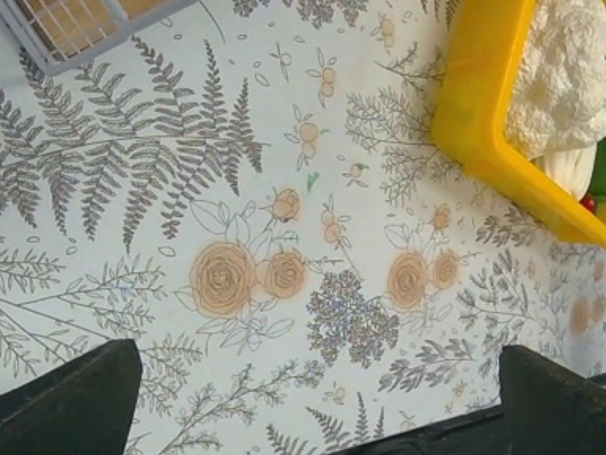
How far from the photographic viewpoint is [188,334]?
1.030ft

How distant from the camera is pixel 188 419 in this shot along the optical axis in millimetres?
316

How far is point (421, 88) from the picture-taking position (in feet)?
1.374

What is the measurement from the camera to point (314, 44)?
1.180 feet

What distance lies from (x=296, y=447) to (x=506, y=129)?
0.248 meters

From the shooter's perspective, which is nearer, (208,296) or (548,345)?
(208,296)

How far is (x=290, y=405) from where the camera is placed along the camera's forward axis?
358mm

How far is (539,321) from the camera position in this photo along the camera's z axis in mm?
535

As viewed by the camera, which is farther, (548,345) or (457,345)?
(548,345)

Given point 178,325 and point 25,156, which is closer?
point 25,156

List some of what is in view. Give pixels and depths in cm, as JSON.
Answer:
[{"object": "yellow bin", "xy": [469, 73], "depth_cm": 40.4}]

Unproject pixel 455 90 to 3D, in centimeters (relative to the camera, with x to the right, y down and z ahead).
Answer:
(10.1, -9.0, 41.2)

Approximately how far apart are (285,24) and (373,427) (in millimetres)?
258

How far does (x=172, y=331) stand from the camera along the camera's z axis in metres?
0.309

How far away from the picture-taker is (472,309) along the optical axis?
0.470m

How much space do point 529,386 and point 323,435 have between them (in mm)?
274

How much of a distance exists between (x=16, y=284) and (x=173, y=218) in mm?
79

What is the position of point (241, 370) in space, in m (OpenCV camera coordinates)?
(-0.034, 0.079, 0.336)
